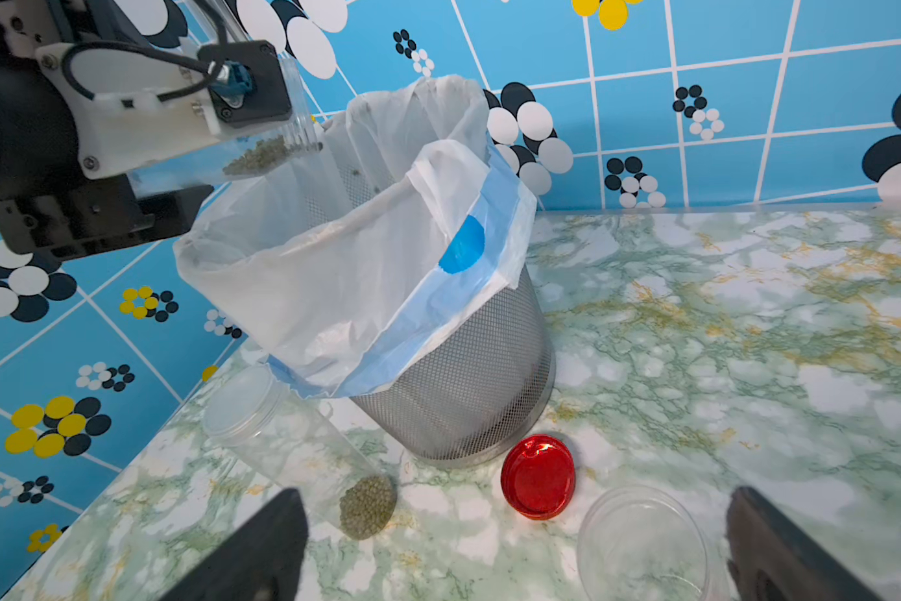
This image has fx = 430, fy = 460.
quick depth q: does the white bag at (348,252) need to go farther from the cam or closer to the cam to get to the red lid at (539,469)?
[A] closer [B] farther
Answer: B
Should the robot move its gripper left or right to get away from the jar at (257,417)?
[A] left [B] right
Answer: B
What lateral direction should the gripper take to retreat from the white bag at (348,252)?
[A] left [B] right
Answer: B
